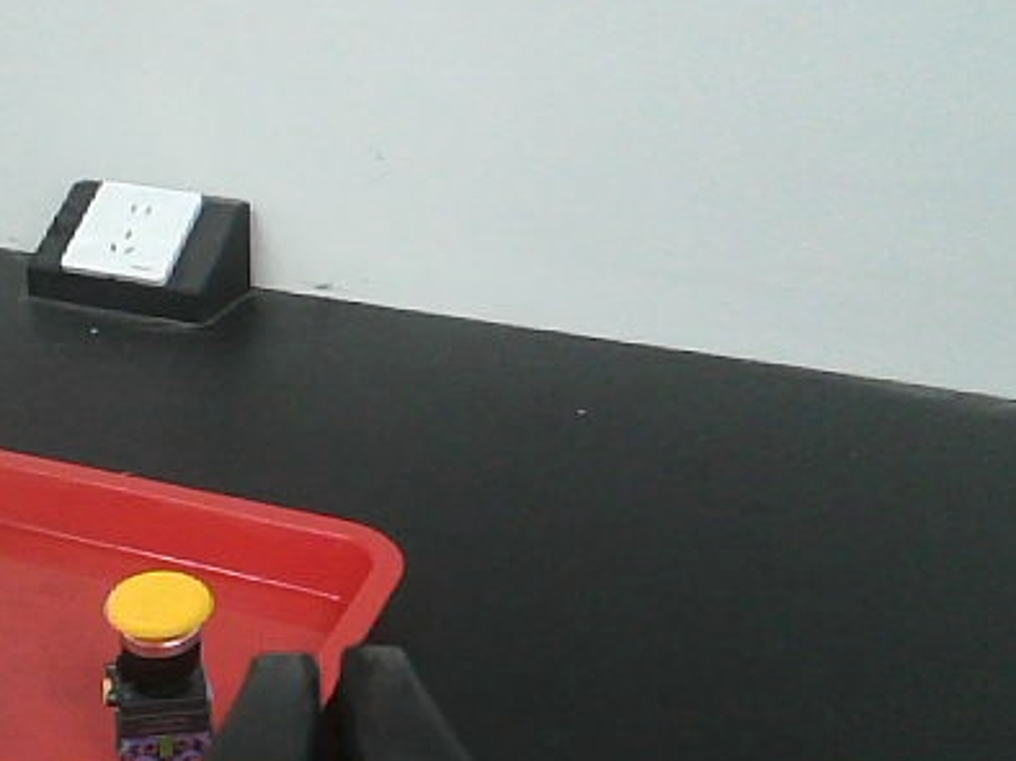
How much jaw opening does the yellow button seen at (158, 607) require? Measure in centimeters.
Approx. 4 cm
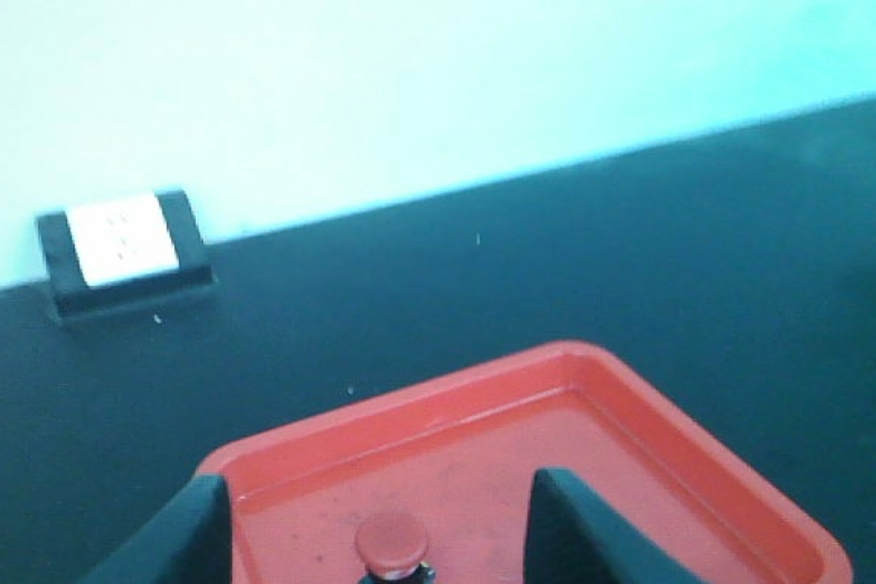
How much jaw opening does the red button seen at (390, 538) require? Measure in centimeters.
Approx. 4 cm
